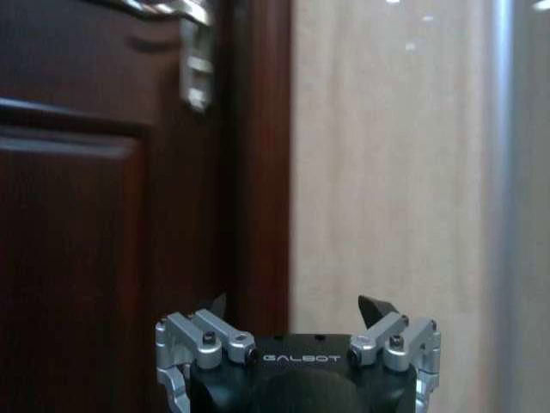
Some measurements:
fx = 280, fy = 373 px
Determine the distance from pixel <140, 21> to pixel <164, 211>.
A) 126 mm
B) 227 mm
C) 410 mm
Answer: B
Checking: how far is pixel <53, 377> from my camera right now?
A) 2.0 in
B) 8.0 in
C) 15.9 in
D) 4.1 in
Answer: C
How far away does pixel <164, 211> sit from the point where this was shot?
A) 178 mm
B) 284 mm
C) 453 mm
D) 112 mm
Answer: C
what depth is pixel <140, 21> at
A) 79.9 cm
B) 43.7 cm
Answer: B
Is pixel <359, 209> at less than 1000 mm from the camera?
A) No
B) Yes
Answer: B
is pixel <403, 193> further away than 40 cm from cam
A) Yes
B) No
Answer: A
